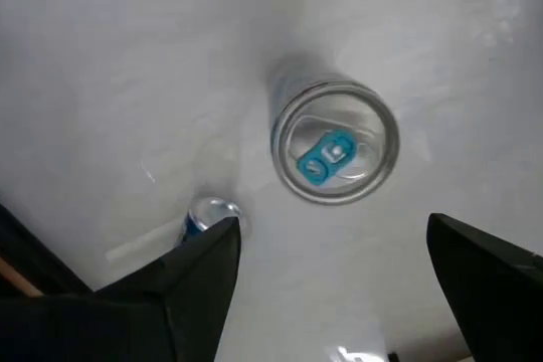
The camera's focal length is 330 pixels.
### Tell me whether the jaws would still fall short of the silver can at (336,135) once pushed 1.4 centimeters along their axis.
yes

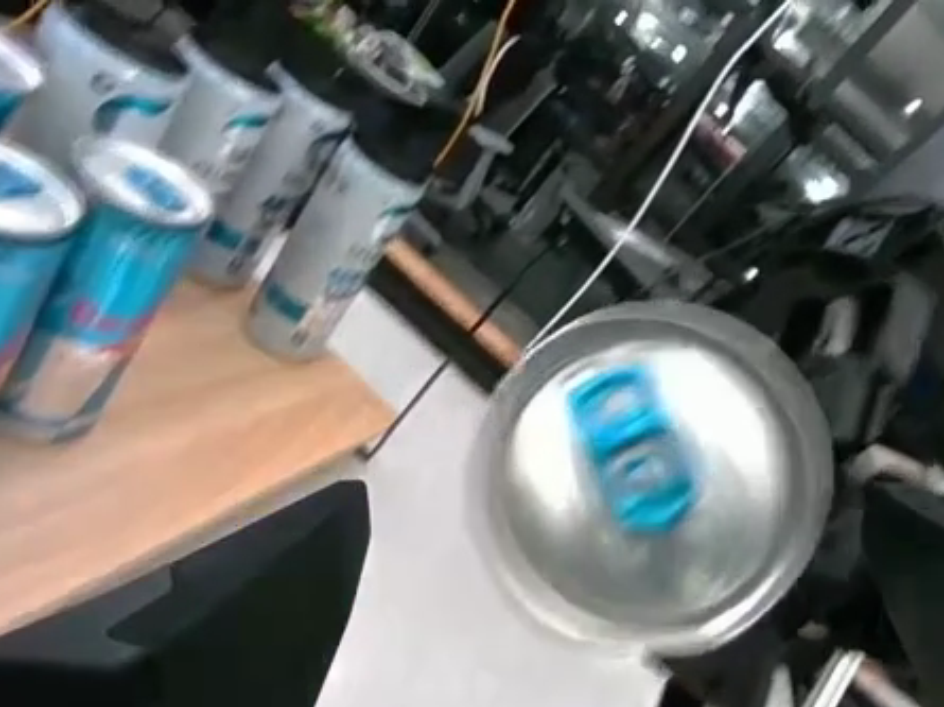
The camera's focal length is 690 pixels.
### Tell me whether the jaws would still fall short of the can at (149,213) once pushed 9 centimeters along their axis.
yes

